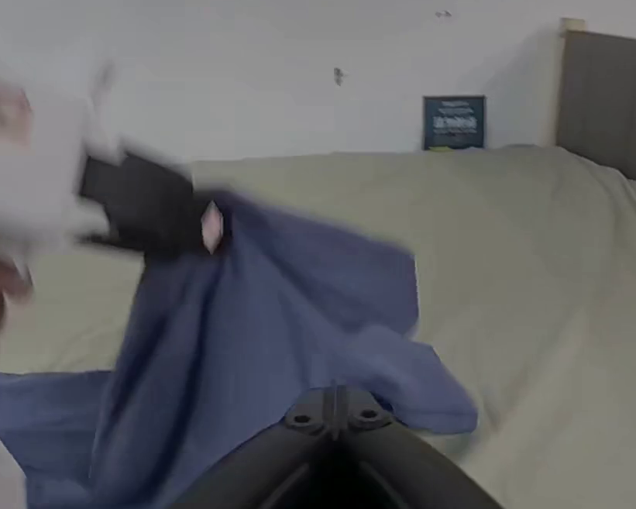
quick q: point (262, 56) under 66cm from the cam? True or false?

False

Which is the closer of the two, point (536, 331) or point (238, 84)?

Point (536, 331)

From the camera, how far is point (615, 39)?

69.8cm

